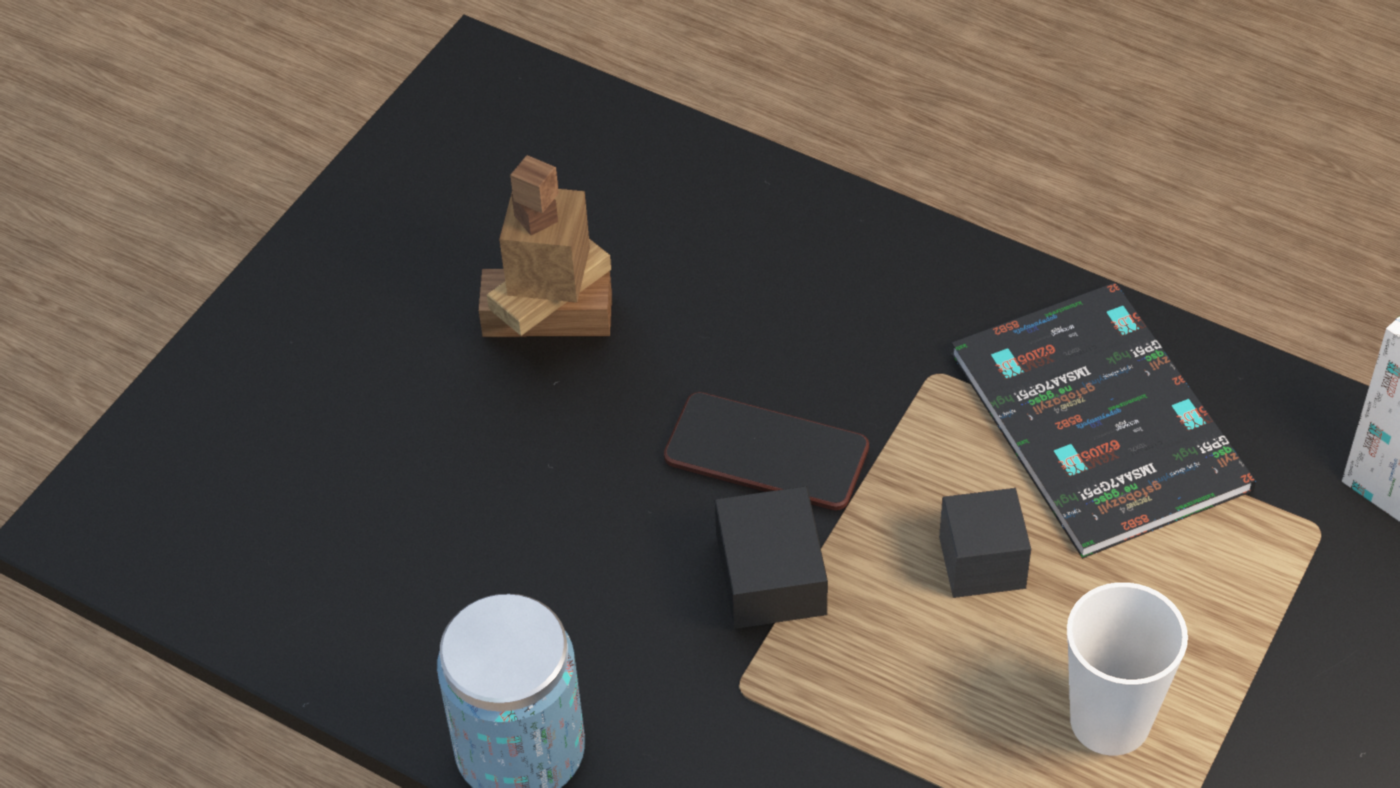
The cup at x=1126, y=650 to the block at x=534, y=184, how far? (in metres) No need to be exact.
The estimated distance from the block at x=534, y=184 to the cup at x=1126, y=650 is 0.5m.
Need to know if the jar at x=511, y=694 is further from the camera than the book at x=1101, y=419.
No
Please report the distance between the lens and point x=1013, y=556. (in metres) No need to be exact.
The distance from the camera to point x=1013, y=556 is 1.8m.
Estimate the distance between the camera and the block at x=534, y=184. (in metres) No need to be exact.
Looking through the camera, the block at x=534, y=184 is about 1.8m away.
